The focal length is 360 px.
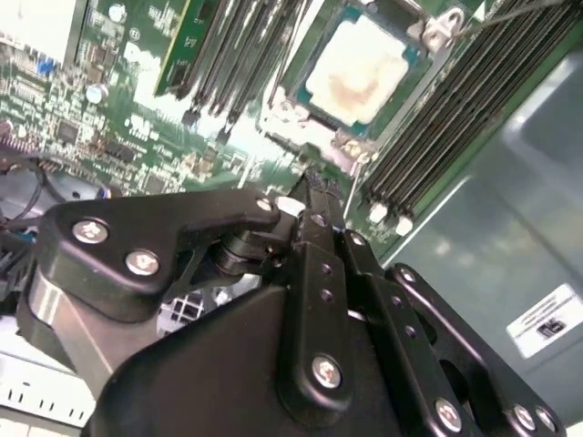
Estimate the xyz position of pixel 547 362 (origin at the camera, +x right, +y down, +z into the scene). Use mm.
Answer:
(96, 55, 133)

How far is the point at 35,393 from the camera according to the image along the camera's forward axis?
0.22 metres

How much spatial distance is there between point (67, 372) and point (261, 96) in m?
0.20

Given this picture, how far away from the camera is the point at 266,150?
0.22 metres

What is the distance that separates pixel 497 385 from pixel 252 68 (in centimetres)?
17.5

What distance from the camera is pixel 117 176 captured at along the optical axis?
0.23m

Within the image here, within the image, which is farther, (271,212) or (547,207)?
(547,207)

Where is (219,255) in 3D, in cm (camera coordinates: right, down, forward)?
(-2.1, 1.1, 10.8)

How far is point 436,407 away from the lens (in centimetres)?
6.6

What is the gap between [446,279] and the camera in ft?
0.65

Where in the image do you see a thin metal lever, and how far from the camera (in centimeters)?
(512, 14), 17.0 centimeters

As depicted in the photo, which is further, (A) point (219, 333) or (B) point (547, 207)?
(B) point (547, 207)

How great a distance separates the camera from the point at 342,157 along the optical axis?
217mm

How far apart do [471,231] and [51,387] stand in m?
0.27

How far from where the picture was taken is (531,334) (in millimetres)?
143

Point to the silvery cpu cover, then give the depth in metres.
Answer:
[281,115], 0.201 metres

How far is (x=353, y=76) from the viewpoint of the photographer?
7.43 inches

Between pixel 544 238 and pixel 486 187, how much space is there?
0.05m

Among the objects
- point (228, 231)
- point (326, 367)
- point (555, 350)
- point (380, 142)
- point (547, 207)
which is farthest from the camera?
point (380, 142)
